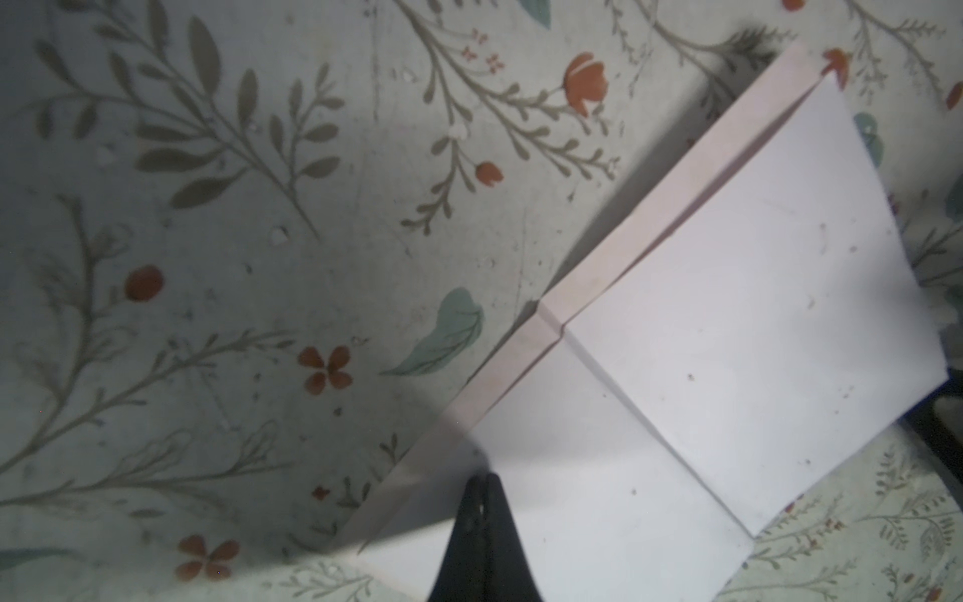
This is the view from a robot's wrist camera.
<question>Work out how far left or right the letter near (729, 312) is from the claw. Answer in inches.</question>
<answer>right: 3</answer>
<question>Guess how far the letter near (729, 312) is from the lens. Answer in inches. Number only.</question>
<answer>4</answer>
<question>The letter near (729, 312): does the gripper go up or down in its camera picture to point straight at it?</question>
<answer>up</answer>
